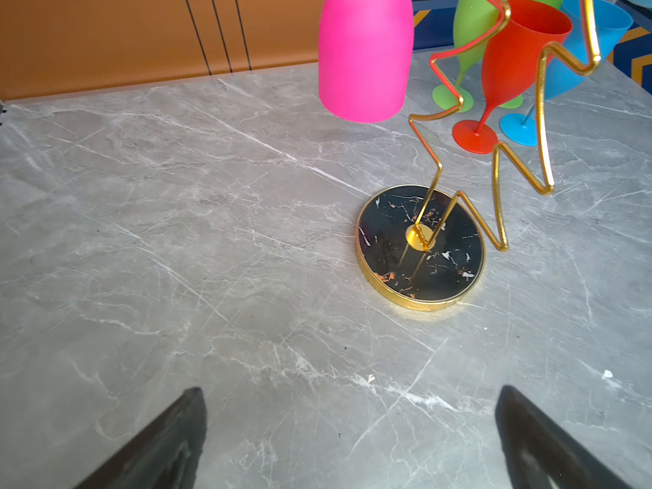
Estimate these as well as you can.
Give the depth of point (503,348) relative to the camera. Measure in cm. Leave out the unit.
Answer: 30
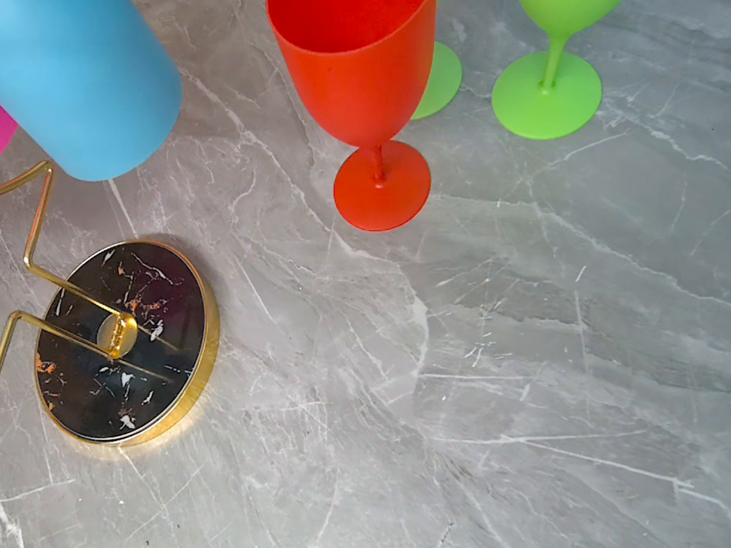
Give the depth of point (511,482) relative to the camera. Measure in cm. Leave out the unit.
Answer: 30
